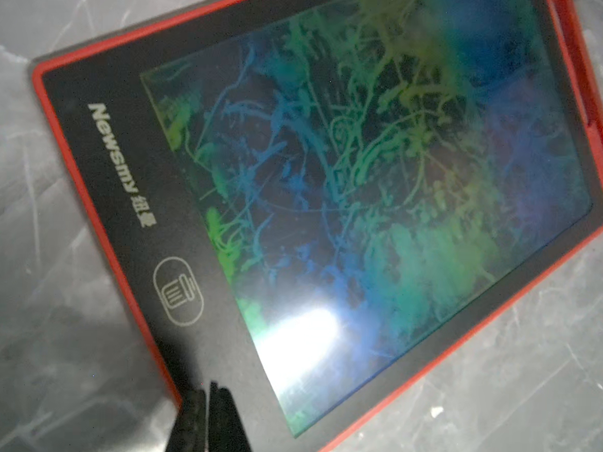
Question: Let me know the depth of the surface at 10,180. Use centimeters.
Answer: 7.8 centimeters

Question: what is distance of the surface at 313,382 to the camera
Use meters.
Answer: 0.125 meters

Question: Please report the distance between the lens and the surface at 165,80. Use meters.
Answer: 0.096 meters

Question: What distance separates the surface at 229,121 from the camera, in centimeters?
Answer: 10.7 centimeters

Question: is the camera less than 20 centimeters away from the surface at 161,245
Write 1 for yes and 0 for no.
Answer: 1

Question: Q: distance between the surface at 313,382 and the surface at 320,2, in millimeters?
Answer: 124 millimeters

